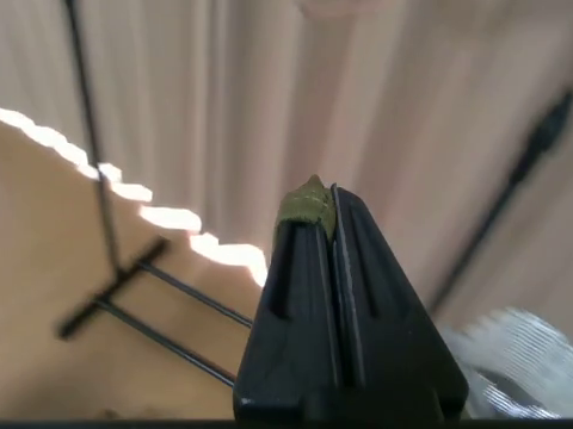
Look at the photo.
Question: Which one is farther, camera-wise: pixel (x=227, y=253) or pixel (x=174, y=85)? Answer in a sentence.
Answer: It would be pixel (x=227, y=253).

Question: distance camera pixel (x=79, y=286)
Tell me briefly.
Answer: Somewhere near 1061 mm.

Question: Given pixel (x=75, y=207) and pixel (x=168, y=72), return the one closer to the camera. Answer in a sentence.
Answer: Pixel (x=168, y=72) sits closer.

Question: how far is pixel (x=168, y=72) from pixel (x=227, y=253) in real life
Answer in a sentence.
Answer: My estimate is 540 mm.

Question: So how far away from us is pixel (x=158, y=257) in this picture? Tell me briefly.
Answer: Looks like 1160 mm.

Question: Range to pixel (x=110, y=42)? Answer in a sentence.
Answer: I'd say 954 mm.

